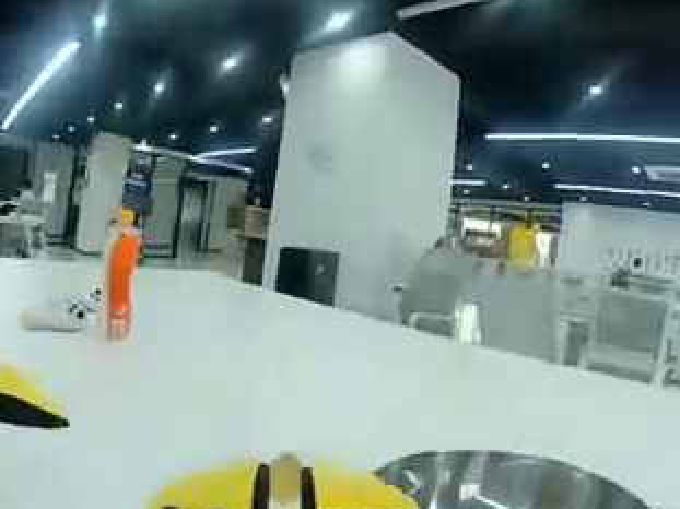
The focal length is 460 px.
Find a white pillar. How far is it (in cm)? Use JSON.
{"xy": [366, 154], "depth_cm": 317.4}
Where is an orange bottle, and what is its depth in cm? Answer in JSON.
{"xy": [123, 239], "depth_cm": 77.1}
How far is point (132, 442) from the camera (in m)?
0.43
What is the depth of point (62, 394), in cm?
50.8
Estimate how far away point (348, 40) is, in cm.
344.9
